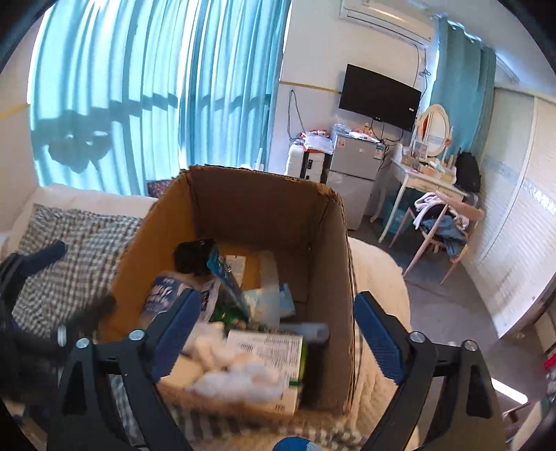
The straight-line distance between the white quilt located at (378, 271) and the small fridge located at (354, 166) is 1.30 meters.
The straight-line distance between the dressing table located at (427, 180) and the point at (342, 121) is 0.89 meters.
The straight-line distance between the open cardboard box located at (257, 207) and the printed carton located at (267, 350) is 0.22 meters.
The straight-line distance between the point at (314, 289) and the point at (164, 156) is 2.01 meters.
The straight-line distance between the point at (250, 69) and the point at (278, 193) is 1.92 meters.
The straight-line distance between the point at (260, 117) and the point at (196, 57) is 0.94 meters.
